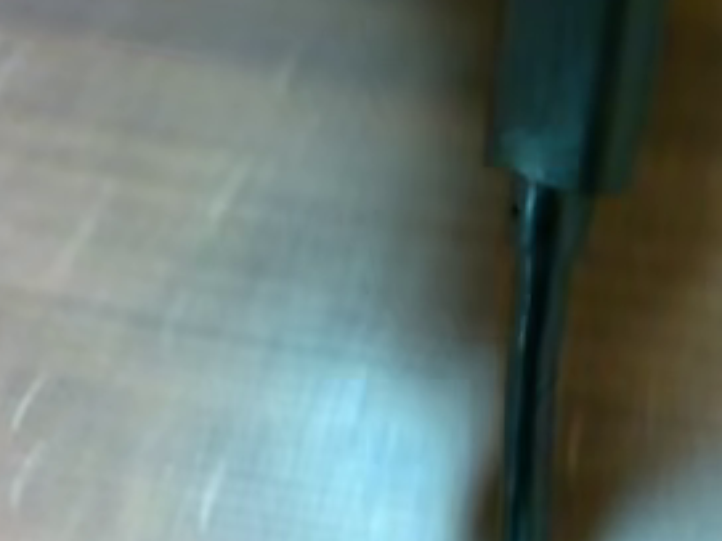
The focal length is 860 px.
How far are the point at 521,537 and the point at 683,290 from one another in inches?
1.34

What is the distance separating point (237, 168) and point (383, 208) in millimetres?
14

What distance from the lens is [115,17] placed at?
0.08 meters

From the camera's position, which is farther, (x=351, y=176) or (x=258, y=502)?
(x=258, y=502)

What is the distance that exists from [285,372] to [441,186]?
1.06 inches

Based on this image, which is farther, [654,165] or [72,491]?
[72,491]

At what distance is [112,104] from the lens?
8.3 cm

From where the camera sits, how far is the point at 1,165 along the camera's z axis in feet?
0.29

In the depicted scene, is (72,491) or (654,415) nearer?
(654,415)

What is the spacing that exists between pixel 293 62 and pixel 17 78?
0.083ft

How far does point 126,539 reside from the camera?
108 millimetres

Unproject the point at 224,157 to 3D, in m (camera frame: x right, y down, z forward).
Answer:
(-0.012, -0.010, 0.082)

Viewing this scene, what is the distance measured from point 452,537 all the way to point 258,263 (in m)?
0.04

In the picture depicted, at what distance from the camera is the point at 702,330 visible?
7.8 cm

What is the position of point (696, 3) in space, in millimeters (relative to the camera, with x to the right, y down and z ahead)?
(26, -21, 66)

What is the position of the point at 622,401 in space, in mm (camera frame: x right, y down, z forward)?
(26, 13, 83)

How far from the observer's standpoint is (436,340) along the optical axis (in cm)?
8.5

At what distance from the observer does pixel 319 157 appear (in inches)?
3.15

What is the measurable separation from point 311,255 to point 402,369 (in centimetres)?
1.5

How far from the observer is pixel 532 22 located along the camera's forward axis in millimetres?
65

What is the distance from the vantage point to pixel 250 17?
0.250 feet
